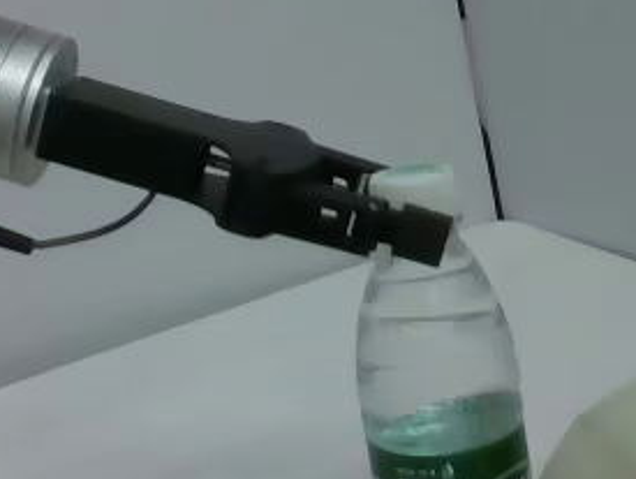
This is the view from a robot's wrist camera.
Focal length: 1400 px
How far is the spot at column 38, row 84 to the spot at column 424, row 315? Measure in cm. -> 15.8
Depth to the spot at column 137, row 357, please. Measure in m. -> 0.912
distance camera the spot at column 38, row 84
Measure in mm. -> 489
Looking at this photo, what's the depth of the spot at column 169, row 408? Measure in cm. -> 82.1
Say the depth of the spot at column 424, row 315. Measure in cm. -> 49.5
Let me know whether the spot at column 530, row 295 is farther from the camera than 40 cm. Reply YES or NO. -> YES
